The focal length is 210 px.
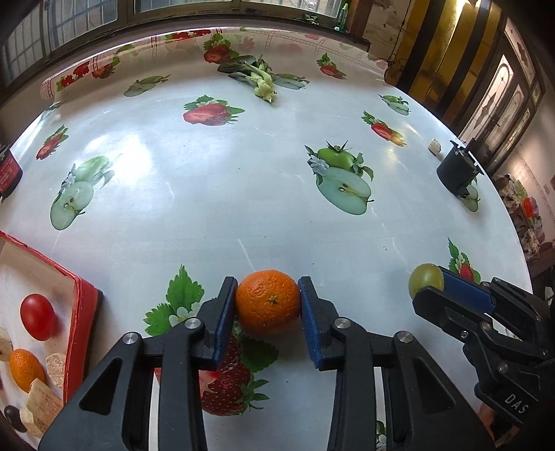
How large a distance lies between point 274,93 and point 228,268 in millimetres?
274

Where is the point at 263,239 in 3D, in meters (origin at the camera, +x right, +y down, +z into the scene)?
(-0.002, 0.008, 0.149)

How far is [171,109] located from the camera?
22.9 centimetres

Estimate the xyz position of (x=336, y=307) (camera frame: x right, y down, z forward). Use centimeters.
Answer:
(4.6, 5.3, 13.0)

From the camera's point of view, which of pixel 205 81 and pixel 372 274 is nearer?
pixel 372 274

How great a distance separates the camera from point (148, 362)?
62mm

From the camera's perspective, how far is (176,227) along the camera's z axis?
0.473 ft

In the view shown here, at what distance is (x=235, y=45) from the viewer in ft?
1.100

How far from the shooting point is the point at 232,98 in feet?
0.843

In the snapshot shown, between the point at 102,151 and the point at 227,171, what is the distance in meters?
0.156

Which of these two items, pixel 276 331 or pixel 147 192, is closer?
pixel 276 331

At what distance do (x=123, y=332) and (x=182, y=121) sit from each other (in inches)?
8.77

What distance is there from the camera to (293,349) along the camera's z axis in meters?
0.113

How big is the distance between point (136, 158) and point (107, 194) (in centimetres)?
4.8

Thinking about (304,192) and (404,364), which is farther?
(304,192)

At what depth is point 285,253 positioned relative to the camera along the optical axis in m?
0.146

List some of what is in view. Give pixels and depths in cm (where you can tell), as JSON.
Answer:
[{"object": "grape", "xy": [426, 279], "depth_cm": 9.5}, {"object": "red tomato", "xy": [37, 316]}, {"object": "orange mandarin", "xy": [268, 303], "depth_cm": 9.8}, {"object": "red-rimmed tray", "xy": [81, 305]}, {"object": "leafy green vegetable", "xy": [258, 77], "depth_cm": 26.4}, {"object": "fruit-print tablecloth", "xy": [214, 180], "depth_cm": 17.2}]

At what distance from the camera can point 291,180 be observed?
183 mm
